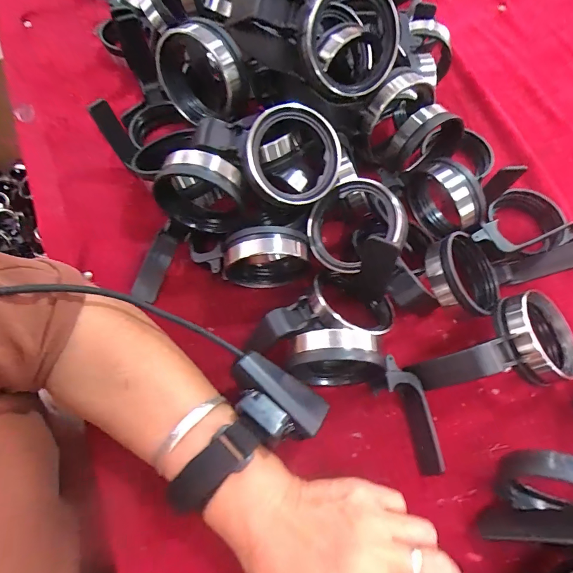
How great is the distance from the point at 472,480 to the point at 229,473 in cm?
17.9

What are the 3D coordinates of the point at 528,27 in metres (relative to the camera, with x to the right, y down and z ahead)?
(0.330, -0.353, 0.492)

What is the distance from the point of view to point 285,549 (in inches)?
7.99

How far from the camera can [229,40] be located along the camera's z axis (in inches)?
10.87

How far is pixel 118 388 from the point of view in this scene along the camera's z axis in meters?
0.232

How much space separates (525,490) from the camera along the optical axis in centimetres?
25.7

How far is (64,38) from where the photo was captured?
504 mm

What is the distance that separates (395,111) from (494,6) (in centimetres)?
29.1

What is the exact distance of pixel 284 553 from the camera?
202mm

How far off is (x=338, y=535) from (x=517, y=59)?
0.557m

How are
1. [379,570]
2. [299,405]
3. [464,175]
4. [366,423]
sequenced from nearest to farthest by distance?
[379,570] < [299,405] < [366,423] < [464,175]

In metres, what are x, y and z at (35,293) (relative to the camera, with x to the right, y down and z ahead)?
(-0.153, 0.004, 0.220)

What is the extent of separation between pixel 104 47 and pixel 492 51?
0.501 m

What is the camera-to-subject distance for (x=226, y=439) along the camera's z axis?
22.9 cm

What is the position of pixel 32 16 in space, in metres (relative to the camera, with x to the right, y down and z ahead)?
(-0.366, -0.388, 0.519)

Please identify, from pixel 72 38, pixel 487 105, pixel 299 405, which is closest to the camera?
pixel 299 405

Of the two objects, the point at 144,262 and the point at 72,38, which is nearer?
the point at 144,262

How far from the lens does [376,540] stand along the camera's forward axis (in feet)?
0.657

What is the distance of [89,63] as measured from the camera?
1.566ft

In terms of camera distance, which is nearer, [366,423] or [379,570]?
[379,570]

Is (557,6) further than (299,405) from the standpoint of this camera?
Yes

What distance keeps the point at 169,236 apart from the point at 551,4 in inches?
24.38

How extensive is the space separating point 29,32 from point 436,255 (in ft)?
2.066
